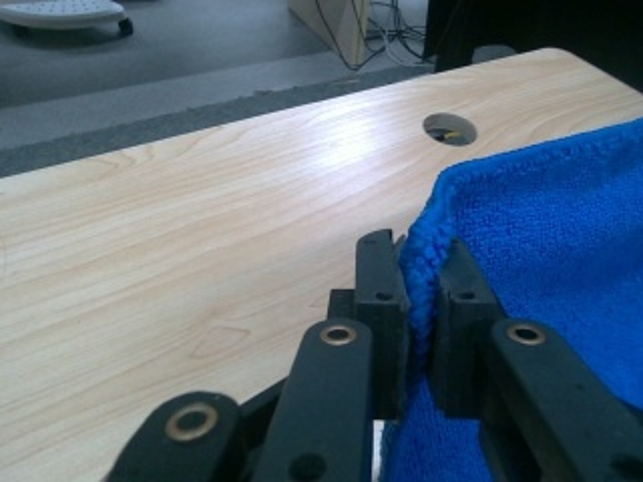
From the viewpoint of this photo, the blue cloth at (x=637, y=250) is 18 cm away.
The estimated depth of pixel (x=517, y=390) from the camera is 6 cm.
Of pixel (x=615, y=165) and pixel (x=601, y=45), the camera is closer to pixel (x=615, y=165).
